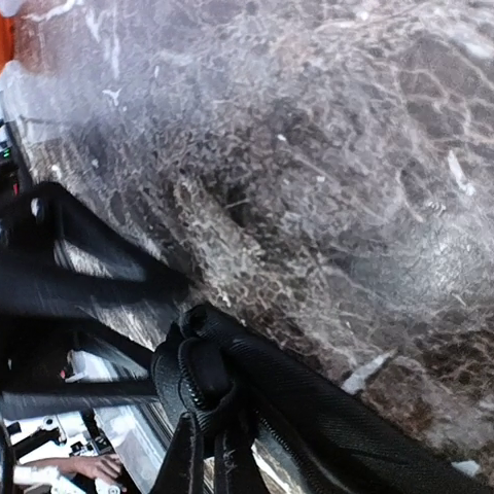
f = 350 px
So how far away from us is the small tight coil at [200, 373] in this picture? Approx. 8.8 centimetres
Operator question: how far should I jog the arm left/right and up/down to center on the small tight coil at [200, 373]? 0.2 centimetres left, 2.0 centimetres up
